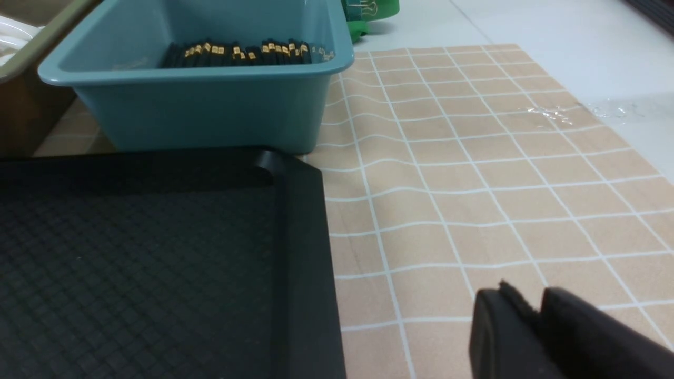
Of the two, pixel (255,263) and pixel (372,92), which one is farther back? Answer in a sentence.
=> In terms of distance to the camera, between pixel (255,263) and pixel (372,92) the larger belongs to pixel (372,92).
Quick one: depth of pixel (429,151)? Answer in m. Answer in a sentence.
=> From where the picture was taken, pixel (429,151) is about 0.42 meters away.
How far does pixel (658,76) lie from the point of view of this shot? Answer in m. Answer in a sentence.
=> Looking through the camera, pixel (658,76) is about 0.54 meters away.
